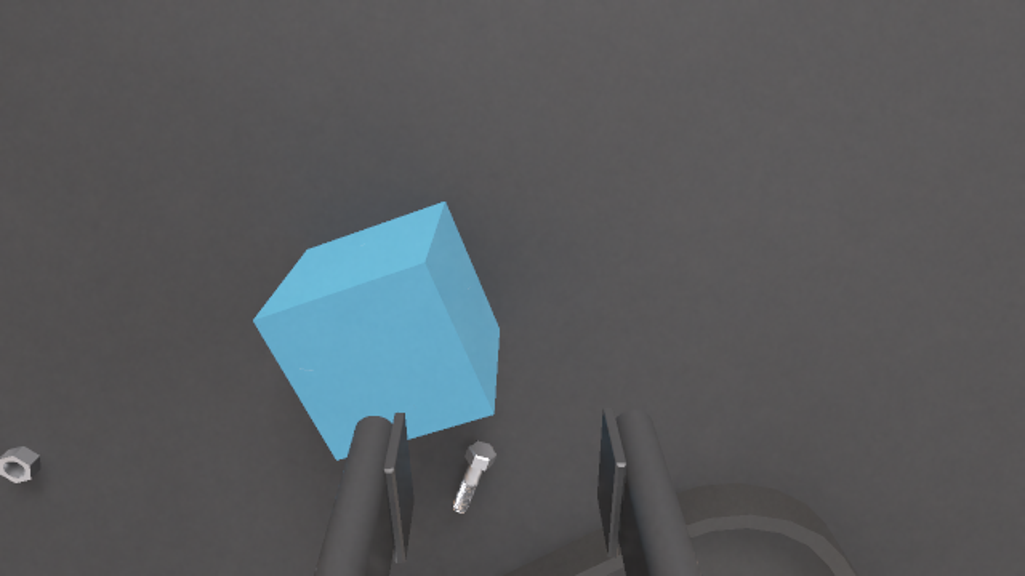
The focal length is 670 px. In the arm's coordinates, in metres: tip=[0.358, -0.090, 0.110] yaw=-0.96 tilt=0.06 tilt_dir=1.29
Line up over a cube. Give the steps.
Cube: at (386, 330)
Where the gripper would land: (511, 280)
Error right in the image ≈ -0.026 m
Error up in the image ≈ 0.006 m (measured parallel to the ground, though from here the point appears below the landing spot)
Image right, in the arm's axes = (cos(yaw), sin(yaw)) = (cos(-0.96), sin(-0.96)) = (0.574, -0.819)
Image up, in the arm's axes = (-sin(yaw), cos(yaw)) = (0.819, 0.574)
Move = error right × image right + error up × image up = -0.026 × (0.574, -0.819) + 0.006 × (0.819, 0.574) = (-0.010, 0.025) m
Goal = tip + move = (0.358, -0.090) + (-0.010, 0.025) = (0.348, -0.065) m
Length of the move = √((-0.010)² + 0.025²) = 0.027 m
Lined up before moving (within 0.02 m)? 0.027 ≥ 0.02, so no
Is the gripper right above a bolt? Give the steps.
Bolt: at (473, 474)
Where the gripper would land: (511, 280)
Error right in the image ≈ -0.013 m
Error up in the image ≈ -0.062 m
Image right, in the arm's axes = (cos(yaw), sin(yaw)) = (cos(-0.96), sin(-0.96)) = (0.574, -0.819)
Image up, in the arm's axes = (-sin(yaw), cos(yaw)) = (0.819, 0.574)
Move = error right × image right + error up × image up = -0.013 × (0.574, -0.819) + (-0.062) × (0.819, 0.574) = (-0.058, -0.025) m
Goal = tip + move = (0.358, -0.090) + (-0.058, -0.025) = (0.300, -0.115) m
Length of the move = √((-0.058)² + (-0.025)²) = 0.063 m
Lined up (within 0.02 m)? 0.063 ≥ 0.02, so no
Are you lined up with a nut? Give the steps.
Nut: at (20, 464)
Where the gripper would land: (511, 280)
Error right in the image ≈ -0.157 m
Error up in the image ≈ -0.064 m
Image right, in the arm's axes = (cos(yaw), sin(yaw)) = (cos(-0.96), sin(-0.96)) = (0.574, -0.819)
Image up, in the arm's axes = (-sin(yaw), cos(yaw)) = (0.819, 0.574)
Move = error right × image right + error up × image up = -0.157 × (0.574, -0.819) + (-0.064) × (0.819, 0.574) = (-0.143, 0.092) m
Goal = tip + move = (0.358, -0.090) + (-0.143, 0.092) = (0.215, 0.002) m
Length of the move = √((-0.143)² + 0.092²) = 0.170 m
Lined up (within 0.02 m)? 0.170 ≥ 0.02, so no
